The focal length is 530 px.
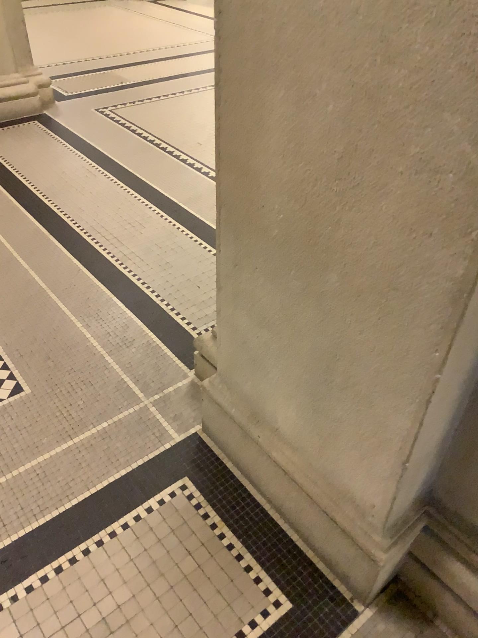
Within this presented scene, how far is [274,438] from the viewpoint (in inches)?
56.3

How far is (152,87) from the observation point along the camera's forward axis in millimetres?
4805

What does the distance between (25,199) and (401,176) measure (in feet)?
8.94

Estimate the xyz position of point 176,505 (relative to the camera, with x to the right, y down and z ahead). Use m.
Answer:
(-0.18, 0.57, 1.54)

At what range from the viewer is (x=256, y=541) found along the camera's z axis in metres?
1.46

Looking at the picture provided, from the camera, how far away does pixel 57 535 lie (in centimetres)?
147

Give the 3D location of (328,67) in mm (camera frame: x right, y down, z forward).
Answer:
(142, -384, 829)

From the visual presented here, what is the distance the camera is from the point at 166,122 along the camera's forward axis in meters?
4.05

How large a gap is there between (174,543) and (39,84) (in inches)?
157

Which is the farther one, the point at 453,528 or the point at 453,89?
the point at 453,528

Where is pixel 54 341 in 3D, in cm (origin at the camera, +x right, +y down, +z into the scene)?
(-73, 12, 209)

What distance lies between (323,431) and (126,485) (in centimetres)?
69

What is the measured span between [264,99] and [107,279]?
161 cm

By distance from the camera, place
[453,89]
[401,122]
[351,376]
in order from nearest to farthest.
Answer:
[453,89] < [401,122] < [351,376]

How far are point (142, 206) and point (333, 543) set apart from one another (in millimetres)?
2163

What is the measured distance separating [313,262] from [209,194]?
2153mm

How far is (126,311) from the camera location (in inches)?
88.3

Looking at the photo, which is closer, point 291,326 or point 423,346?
point 423,346

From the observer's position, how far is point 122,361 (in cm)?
201

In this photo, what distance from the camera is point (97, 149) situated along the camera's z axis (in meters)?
3.63

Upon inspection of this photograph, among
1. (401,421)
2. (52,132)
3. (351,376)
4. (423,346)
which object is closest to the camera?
(423,346)

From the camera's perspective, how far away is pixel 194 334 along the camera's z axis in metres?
2.07

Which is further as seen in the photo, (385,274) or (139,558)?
(139,558)
